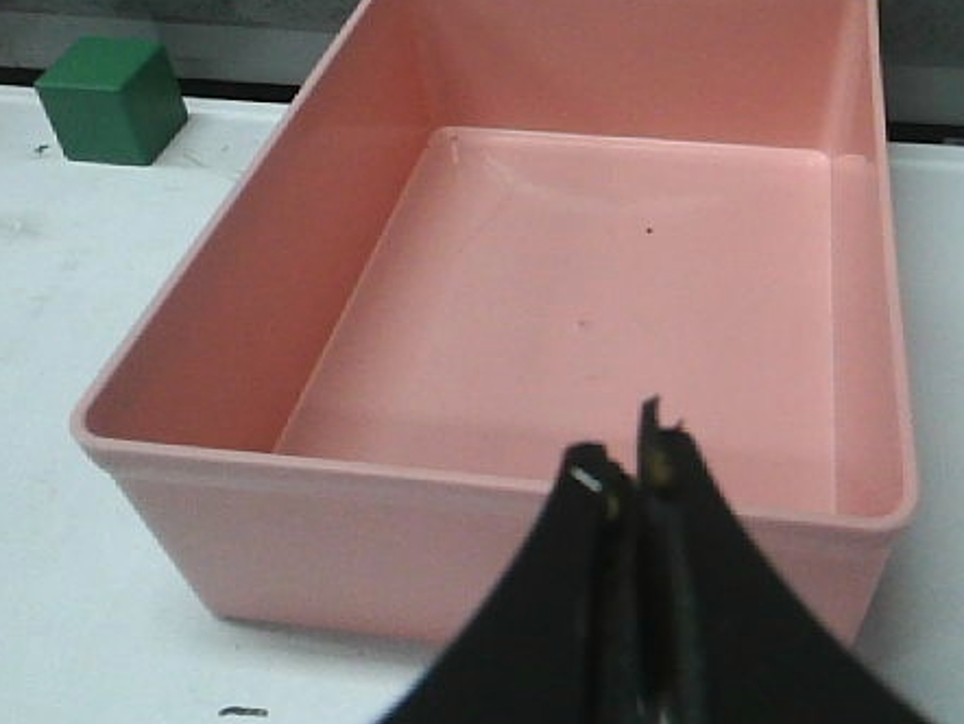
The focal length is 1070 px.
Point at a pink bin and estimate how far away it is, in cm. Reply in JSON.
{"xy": [559, 192], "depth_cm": 55.2}
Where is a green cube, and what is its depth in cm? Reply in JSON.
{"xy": [112, 101], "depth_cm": 55.8}
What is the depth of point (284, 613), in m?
0.363
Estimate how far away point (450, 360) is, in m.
0.464
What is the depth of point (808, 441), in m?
0.429
